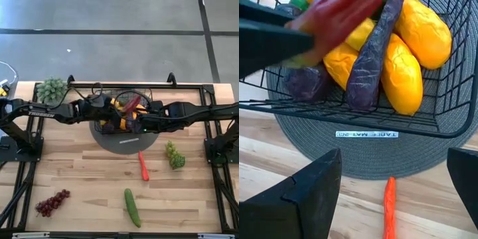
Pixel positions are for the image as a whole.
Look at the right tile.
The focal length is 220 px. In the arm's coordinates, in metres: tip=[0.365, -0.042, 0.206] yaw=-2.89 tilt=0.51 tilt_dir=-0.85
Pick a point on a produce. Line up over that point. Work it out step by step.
Produce: pixel (402, 63)
Spot straight below the gripper: (418, 145)
Error right in the image ≈ -0.015 m
Error up in the image ≈ 0.102 m
Image right, in the arm's axes = (cos(yaw), sin(yaw)) = (cos(-2.89), sin(-2.89)) = (-0.969, -0.249)
Image up, in the arm's axes = (-sin(yaw), cos(yaw)) = (0.249, -0.969)
Move = error right * image right + error up * image up = -0.015 * (-0.969, -0.249) + 0.102 * (0.249, -0.969) = (0.040, -0.095) m
New position = tip + move = (0.365, -0.042) + (0.040, -0.095) = (0.405, -0.137) m
Length of the move = sqrt(0.040^2 + (-0.095)^2) = 0.103 m
Lined up already (within 0.02 m)? 0.103 >= 0.02, so no
